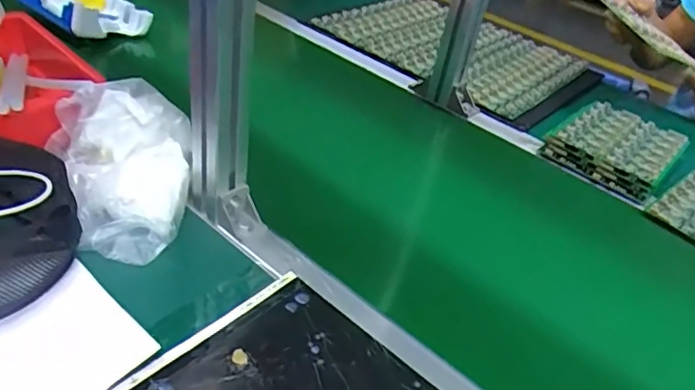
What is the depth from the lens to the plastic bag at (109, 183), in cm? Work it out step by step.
Opposite edges: (132, 78), (132, 265)
Actual span across the view ≈ 19.3 cm
Span in pixels = 265 − 78 = 187 px
Focal length ≈ 560 px
Distance = focal length × actual span / span in pixels = 560 × 19.3 / 187 = 57.8 cm
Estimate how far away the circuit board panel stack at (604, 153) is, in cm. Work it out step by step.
Opposite edges: (561, 123), (667, 173)
Actual span across the view ≈ 17.6 cm
Span in pixels = √((667 − 561)² + (173 − 123)²) = 117 px
Distance = focal length × actual span / span in pixels = 560 × 17.6 / 117 = 84.2 cm
